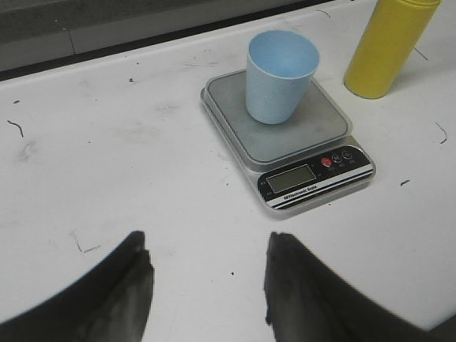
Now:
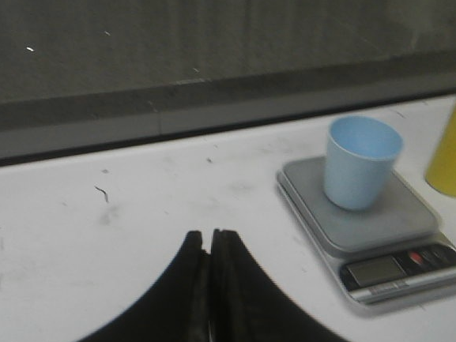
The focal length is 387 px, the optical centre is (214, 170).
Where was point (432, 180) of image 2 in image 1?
[350, 84]
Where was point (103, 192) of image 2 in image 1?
[17, 126]
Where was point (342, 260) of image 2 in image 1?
[260, 172]
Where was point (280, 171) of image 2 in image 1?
[204, 89]
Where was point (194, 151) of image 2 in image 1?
[115, 71]
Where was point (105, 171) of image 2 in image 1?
[17, 101]
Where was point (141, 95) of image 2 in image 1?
[43, 13]
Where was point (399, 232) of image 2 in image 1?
[313, 141]
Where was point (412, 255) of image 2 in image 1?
[323, 160]
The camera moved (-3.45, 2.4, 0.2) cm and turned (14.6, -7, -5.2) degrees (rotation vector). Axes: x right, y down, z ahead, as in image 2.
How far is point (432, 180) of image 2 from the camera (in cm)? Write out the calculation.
Match in image 1: (350, 84)
Lens distortion: small
Corrected for the turn = (350, 84) rotated by (-14.6, 7, 5.2) degrees = (406, 197)
Shift in x = 406 - 432 = -26 px
Pixels from centre = 406 - 214 = 192 px
Depth = (focal length · move right - pixels from centre · move ahead) / shift = (387 · (-3.45) - 192 · 0.2) / (-26) = (-1335.15 - 38.4) / (-26) = -1373.55 / (-26) = 52.8 cm
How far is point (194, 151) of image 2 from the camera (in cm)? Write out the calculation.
Match in image 1: (115, 71)
Lens distortion: small
Corrected for the turn = (115, 71) rotated by (-14.6, 7, 5.2) degrees = (171, 167)
Shift in x = 171 - 194 = -23 px
Pixels from centre = 171 - 214 = -43 px
Depth = (focal length · move right - pixels from centre · move ahead) / shift = (387 · (-3.45) - (-43) · 0.2) / (-23) = (-1335.15 - (-8.6)) / (-23) = -1326.55 / (-23) = 57.7 cm
